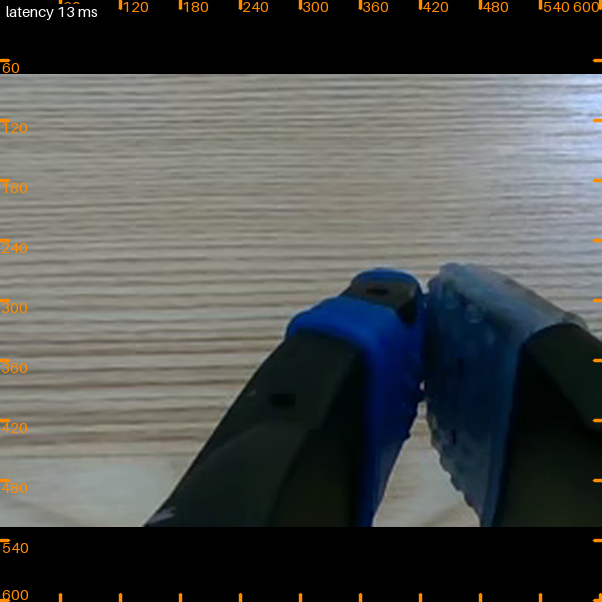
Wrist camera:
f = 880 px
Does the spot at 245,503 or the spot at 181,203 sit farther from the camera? the spot at 181,203
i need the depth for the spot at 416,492 0.160 metres
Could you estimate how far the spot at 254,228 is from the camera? 0.170 metres
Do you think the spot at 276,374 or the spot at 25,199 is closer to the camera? the spot at 276,374
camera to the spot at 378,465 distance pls 0.113 metres
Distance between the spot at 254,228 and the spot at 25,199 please 0.045 metres
